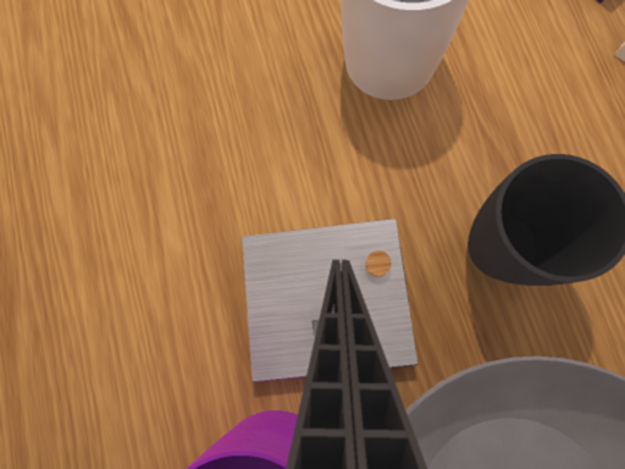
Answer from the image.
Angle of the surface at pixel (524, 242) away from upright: 90 deg
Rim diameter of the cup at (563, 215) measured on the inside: 5.2 cm
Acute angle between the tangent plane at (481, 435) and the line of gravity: 90 deg
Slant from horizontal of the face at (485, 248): 85 deg
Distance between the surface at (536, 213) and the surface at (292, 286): 14.2 cm
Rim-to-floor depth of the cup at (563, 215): 6.9 cm
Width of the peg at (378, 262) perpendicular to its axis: 1.4 cm
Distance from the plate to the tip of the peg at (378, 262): 0.7 cm
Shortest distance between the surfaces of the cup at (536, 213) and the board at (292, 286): 3.7 cm
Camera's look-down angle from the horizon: 78 deg
